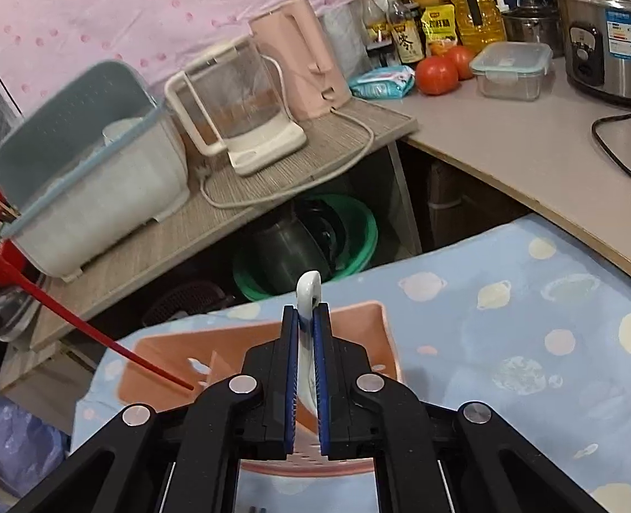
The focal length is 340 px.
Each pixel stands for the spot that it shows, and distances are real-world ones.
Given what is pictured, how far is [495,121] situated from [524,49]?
21.3 cm

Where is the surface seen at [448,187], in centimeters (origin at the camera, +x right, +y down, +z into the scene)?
(29.2, -14.6, 70.2)

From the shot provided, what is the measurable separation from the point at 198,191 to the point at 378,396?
2.003 feet

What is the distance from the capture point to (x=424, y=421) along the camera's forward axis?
61mm

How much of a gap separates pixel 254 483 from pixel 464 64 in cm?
77.4

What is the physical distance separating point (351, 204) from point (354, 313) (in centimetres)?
61.8

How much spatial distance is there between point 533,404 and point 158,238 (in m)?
0.567

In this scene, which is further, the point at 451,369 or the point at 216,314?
the point at 216,314

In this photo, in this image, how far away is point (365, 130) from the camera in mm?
541

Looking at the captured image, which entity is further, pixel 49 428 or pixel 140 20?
pixel 49 428

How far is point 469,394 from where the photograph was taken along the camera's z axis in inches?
10.03

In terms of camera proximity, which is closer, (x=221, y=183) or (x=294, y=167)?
(x=294, y=167)

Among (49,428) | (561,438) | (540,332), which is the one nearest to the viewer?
(561,438)

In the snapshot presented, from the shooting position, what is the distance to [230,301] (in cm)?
72.6

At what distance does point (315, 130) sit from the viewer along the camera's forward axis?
607 mm

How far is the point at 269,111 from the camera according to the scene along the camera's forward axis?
580 millimetres

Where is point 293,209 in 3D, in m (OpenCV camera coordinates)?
(-0.043, -0.092, 0.668)

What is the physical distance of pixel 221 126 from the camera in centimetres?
58.5

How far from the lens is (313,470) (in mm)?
246

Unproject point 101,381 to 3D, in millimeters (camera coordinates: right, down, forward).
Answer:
(-319, 196, 422)

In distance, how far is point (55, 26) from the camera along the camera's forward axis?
1.518ft

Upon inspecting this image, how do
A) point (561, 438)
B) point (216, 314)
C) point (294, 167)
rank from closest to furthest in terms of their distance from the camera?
1. point (561, 438)
2. point (216, 314)
3. point (294, 167)

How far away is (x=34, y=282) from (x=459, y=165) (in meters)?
0.884
